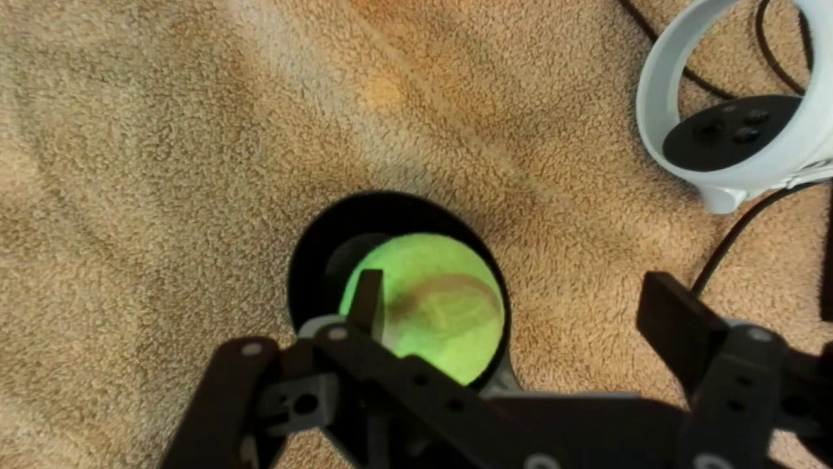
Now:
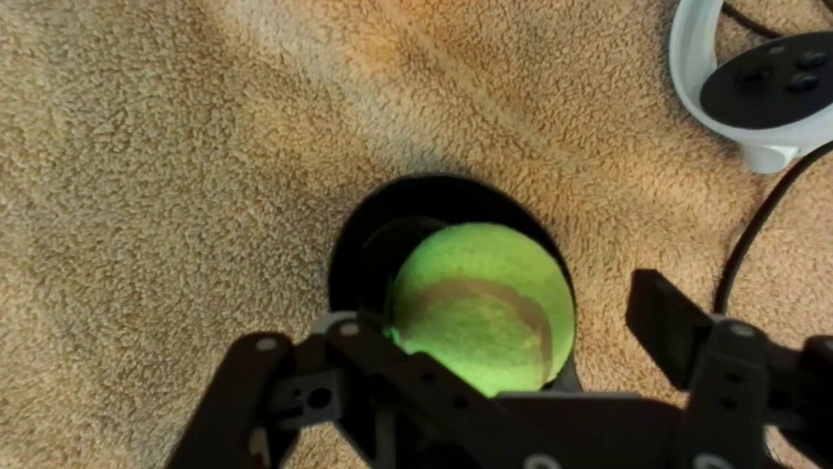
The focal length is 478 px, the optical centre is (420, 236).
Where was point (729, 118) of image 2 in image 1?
[686, 163]
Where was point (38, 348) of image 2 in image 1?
[72, 319]
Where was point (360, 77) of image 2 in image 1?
[366, 110]
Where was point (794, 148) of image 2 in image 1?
[743, 192]
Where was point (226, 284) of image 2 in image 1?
[237, 277]
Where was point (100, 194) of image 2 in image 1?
[141, 193]
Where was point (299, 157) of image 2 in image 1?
[309, 175]
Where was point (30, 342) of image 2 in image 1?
[67, 314]
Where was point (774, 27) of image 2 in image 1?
[732, 91]
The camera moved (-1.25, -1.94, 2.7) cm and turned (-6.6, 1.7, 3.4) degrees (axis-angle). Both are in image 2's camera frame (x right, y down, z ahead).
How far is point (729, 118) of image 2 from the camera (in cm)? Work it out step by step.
Same point in image 1: (686, 163)
Lens distortion: small
Without the rotation = (686, 163) rotated by (6.6, -1.7, -3.4) degrees = (668, 91)
Disparity in x = 668 - 729 = -61 px
Pixels from centre = 668 - 420 = 248 px
Depth = (focal length · move right - pixels from centre · move ahead) / disparity = (478 · (-1.25) - 248 · 2.7) / (-61) = (-597.5 - 669.6) / (-61) = -1267.1 / (-61) = 20.8 cm
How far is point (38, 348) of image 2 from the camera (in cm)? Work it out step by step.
Same point in image 1: (72, 319)
Lens distortion: small
Without the rotation = (72, 319) rotated by (6.6, -1.7, -3.4) degrees = (60, 285)
Disparity in y = 285 - 348 = -63 px
Pixels from centre = 285 - 236 = 49 px
Depth = (focal length · move down - pixels from centre · move ahead) / disparity = (478 · (-1.94) - 49 · 2.7) / (-63) = (-927.32 - 132.3) / (-63) = -1059.62 / (-63) = 16.8 cm
